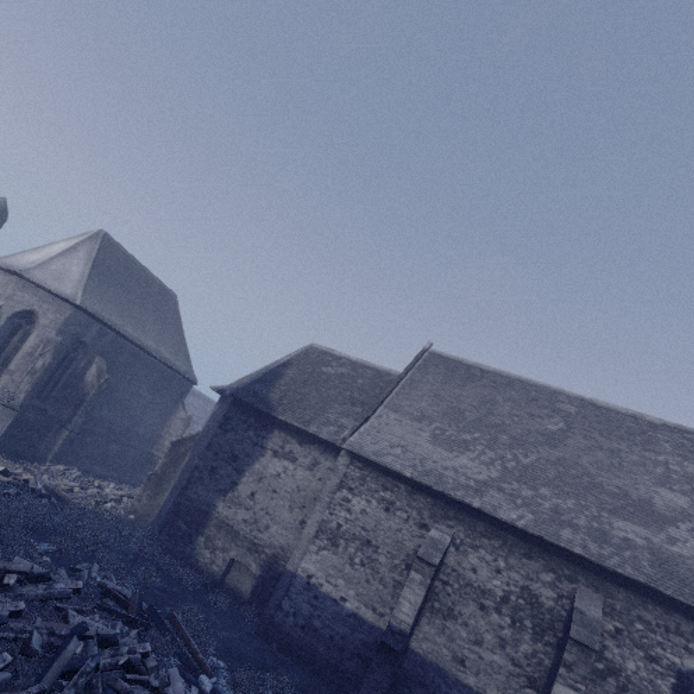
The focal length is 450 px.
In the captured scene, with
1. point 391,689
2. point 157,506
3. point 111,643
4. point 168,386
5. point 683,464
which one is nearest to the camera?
point 111,643

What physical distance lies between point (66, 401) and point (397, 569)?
18316 mm

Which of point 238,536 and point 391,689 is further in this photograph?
point 238,536

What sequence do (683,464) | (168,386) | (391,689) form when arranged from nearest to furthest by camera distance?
(391,689) → (683,464) → (168,386)

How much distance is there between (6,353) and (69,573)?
13.2m

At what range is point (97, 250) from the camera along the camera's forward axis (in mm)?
23840

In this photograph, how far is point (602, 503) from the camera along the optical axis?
1451cm

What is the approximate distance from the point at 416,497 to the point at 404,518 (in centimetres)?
82

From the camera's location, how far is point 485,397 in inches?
741

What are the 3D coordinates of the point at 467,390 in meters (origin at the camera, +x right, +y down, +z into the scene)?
(5.11, 1.92, 19.21)

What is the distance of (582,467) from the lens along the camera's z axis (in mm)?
15731

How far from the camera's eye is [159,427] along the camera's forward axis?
28.1 m

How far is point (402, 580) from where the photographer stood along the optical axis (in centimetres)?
1413

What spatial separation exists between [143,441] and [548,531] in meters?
23.4

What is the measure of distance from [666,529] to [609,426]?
14.4 ft

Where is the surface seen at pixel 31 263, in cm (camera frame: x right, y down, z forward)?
(-1522, -396, 2126)

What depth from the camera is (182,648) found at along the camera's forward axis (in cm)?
1049

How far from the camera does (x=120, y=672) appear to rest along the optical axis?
28.7ft

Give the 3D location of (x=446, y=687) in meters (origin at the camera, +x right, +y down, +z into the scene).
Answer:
(2.85, 9.87, 12.55)

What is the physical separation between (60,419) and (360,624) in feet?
57.6

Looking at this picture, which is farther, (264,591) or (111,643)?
(264,591)

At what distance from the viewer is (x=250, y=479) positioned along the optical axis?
17920 millimetres

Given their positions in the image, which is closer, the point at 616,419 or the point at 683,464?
the point at 683,464
